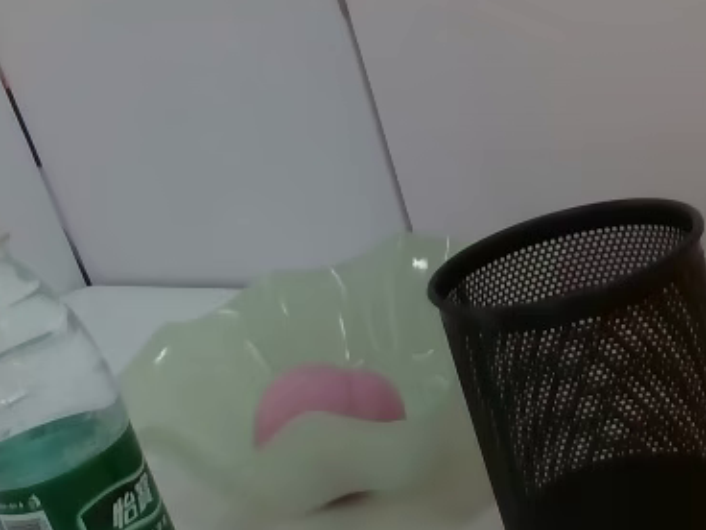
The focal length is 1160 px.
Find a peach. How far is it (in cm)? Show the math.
Pixel: (327, 402)
Edges: (257, 411), (393, 384)
Span in pixels = sqrt((393 - 257)^2 + (411 - 384)^2) = 139 px
Real span ≈ 5.7 cm
Distance from the camera = focal length * real span / span in pixels = 1160 * 5.7 / 139 = 47.6 cm
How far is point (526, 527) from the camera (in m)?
0.38
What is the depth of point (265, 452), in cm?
44.6
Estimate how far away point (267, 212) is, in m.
0.77
